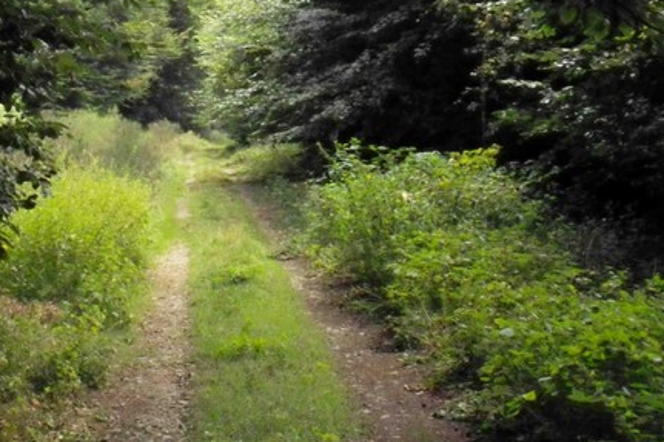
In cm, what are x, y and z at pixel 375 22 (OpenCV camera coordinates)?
(92, -430, 2153)

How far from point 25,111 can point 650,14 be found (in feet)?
12.5

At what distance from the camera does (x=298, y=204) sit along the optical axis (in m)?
20.7

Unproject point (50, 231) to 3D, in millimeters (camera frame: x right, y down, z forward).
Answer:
(-3190, 123, 11238)

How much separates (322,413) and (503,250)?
341 cm

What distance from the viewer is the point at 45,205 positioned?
1217 cm

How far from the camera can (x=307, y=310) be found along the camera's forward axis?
12210 millimetres

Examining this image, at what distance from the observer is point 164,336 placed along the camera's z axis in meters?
10.9

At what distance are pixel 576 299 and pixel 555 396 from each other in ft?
3.94

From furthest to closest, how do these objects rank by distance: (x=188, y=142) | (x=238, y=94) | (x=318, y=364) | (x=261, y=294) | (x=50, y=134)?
(x=188, y=142)
(x=238, y=94)
(x=261, y=294)
(x=318, y=364)
(x=50, y=134)

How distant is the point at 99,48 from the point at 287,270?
374 inches

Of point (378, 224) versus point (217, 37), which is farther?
point (217, 37)

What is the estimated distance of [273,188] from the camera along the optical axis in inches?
946

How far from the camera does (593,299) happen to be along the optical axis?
8261 mm

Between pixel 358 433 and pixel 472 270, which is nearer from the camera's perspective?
pixel 358 433

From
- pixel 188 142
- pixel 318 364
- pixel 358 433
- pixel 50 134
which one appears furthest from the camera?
pixel 188 142

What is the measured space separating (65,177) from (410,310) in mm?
6010

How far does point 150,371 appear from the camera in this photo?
9.51 meters

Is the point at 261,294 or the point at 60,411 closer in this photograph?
the point at 60,411

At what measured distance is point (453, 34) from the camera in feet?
63.2

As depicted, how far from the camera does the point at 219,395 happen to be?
8.50 m

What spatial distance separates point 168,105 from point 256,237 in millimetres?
29392

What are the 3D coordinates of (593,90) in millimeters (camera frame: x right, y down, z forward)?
(2807, -1422, 10970)
